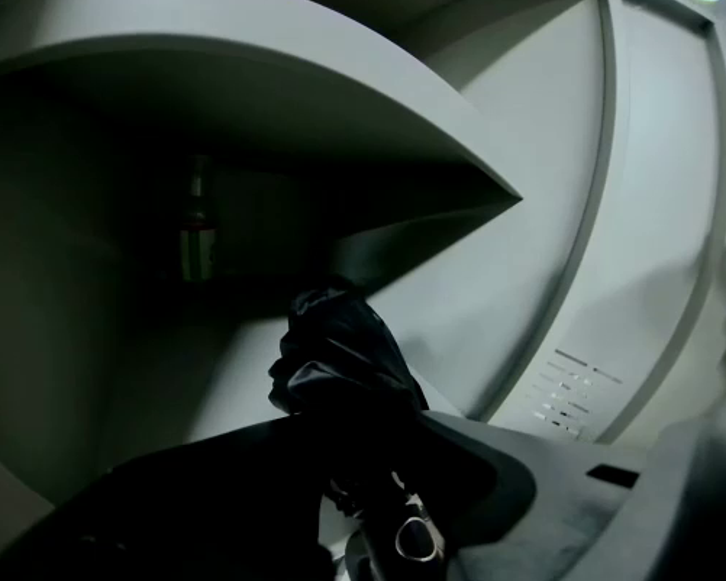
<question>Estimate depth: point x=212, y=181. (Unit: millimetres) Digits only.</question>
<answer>287</answer>
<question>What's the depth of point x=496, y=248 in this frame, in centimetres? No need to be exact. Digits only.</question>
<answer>16</answer>
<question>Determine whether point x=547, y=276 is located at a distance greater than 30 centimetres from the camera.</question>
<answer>no</answer>
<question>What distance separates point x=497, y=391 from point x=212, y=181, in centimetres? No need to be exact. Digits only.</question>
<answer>45</answer>
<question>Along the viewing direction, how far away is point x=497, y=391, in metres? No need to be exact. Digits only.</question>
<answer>0.16</answer>
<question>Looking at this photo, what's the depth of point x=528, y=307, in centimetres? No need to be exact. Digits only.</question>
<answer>14</answer>
